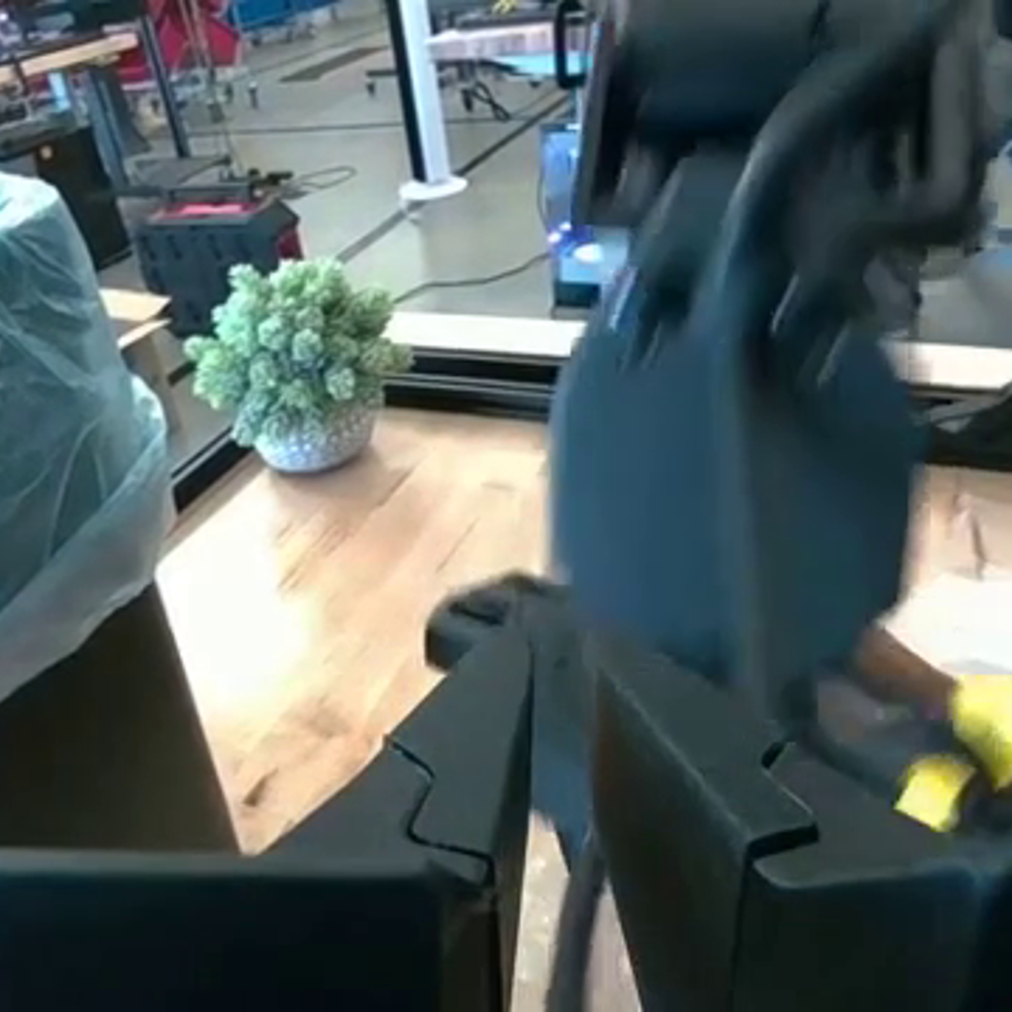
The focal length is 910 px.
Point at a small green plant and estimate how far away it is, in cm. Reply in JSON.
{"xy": [299, 355], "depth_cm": 59.0}
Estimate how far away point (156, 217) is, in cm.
269.6
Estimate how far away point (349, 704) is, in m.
0.473
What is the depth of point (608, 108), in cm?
20.0
